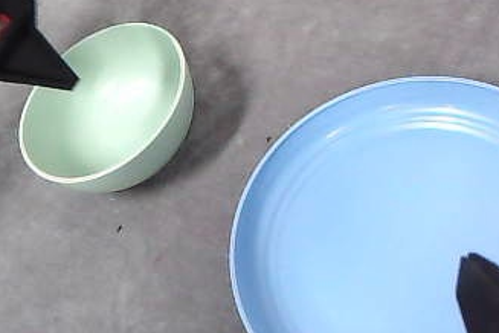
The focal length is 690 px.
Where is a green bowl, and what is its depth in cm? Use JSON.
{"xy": [103, 136], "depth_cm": 52.4}
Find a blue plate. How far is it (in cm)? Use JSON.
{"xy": [403, 176], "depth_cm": 40.4}
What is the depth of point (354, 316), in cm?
37.1
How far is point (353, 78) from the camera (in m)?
0.465
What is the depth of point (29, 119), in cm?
50.7
